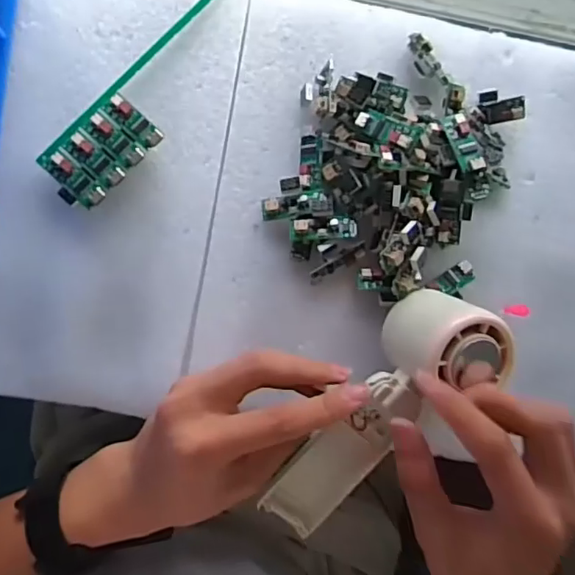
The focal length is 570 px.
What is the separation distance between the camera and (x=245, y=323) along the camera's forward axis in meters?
0.351

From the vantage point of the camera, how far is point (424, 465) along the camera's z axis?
28.5cm

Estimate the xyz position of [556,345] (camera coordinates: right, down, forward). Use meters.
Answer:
(0.173, 0.037, 0.371)

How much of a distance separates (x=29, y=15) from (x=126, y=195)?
121 millimetres

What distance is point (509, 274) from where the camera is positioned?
373 mm

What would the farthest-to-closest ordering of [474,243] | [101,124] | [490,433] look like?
[474,243] → [101,124] → [490,433]

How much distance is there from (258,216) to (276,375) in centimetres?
11.2

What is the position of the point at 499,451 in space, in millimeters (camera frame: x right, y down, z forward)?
(97, 75, 263)

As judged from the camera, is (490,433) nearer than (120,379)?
Yes

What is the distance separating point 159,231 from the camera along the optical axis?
34.8 centimetres

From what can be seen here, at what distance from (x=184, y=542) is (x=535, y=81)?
0.397 m

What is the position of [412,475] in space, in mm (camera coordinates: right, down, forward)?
(63, 94, 287)

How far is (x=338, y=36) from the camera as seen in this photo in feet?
1.186

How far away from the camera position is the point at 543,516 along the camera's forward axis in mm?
264

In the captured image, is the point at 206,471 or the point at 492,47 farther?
the point at 492,47

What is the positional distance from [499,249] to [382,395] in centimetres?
13.2

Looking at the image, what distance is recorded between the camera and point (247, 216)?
352 millimetres

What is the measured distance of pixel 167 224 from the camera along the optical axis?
1.144ft

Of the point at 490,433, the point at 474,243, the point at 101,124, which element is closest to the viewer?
the point at 490,433

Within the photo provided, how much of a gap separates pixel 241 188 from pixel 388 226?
92 mm

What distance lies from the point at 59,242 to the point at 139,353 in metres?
0.081

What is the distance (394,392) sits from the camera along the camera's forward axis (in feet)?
1.040

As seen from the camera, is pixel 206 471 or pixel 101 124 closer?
pixel 206 471
